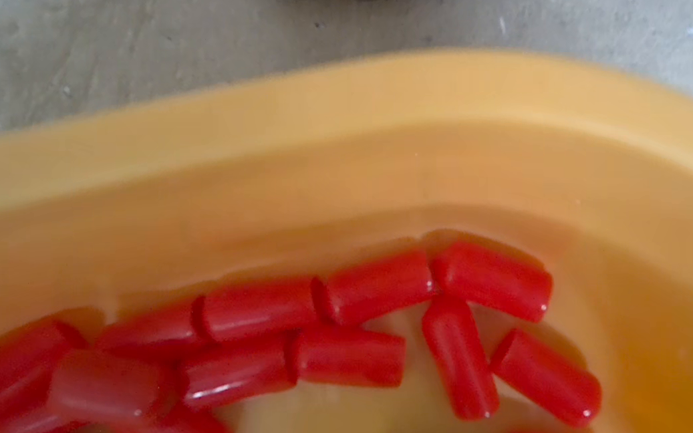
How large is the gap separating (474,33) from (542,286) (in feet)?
0.19

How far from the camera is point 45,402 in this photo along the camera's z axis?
0.10 metres

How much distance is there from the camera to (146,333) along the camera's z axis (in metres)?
0.10

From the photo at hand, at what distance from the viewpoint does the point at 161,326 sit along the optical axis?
96mm

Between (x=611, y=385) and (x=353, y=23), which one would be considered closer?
(x=611, y=385)

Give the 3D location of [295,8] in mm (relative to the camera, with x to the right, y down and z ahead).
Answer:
(-11, -45, 110)

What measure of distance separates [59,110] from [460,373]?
0.347 ft

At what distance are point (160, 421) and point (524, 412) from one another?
74mm

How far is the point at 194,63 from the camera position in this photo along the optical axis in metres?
0.11

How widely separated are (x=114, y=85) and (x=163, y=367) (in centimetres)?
6.2

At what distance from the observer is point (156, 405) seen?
90mm

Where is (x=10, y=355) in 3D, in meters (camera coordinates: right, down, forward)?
(-0.060, 0.024, 0.096)

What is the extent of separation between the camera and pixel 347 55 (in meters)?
0.11

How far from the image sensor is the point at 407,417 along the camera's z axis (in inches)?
3.82

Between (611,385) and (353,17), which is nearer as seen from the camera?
(611,385)

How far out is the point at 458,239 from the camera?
90 mm

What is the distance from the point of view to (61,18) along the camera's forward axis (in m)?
0.12

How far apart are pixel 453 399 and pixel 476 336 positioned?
0.042 ft

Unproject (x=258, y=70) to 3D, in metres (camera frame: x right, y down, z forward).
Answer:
(-0.019, -0.031, 0.110)

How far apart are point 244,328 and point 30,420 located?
0.04 metres
